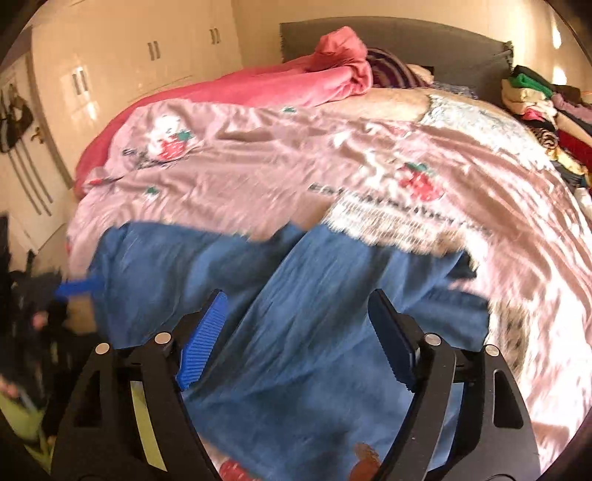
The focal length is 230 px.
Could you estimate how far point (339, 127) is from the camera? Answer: 0.494 m.
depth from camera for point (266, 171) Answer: 0.372 m.
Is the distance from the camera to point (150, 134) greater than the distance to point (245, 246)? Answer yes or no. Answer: Yes.
